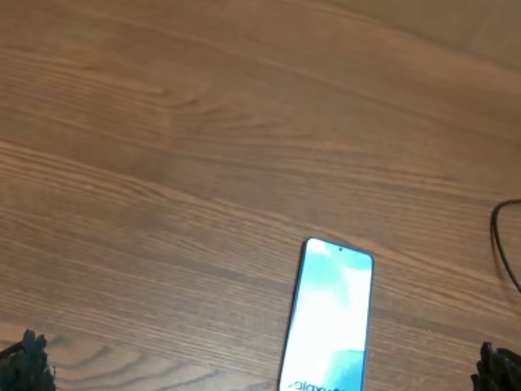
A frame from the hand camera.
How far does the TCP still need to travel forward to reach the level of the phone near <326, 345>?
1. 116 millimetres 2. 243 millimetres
2.
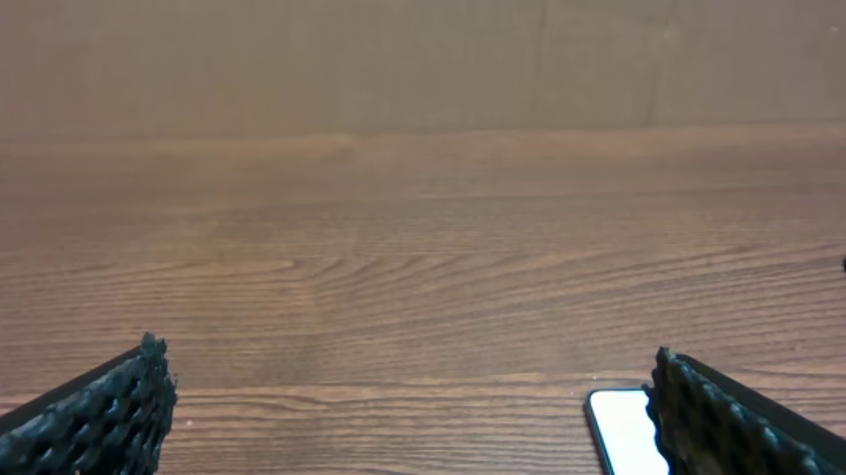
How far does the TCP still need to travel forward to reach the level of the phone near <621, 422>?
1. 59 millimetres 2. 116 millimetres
2.
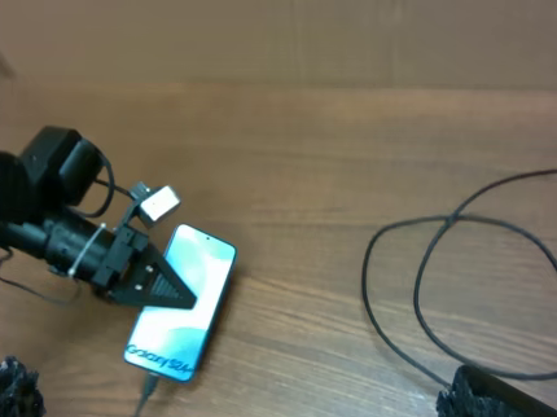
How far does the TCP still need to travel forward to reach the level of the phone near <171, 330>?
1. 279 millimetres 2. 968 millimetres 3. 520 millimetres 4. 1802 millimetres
1.
